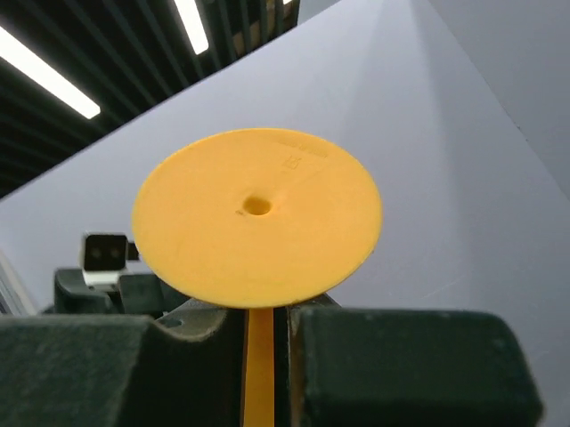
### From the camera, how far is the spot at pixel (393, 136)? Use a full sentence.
The range from the camera to the spot at pixel (393, 136) is 0.712m.

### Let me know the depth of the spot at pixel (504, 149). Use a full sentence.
In this image, the depth of the spot at pixel (504, 149) is roughly 0.712m.

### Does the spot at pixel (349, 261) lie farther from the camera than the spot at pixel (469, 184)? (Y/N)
N

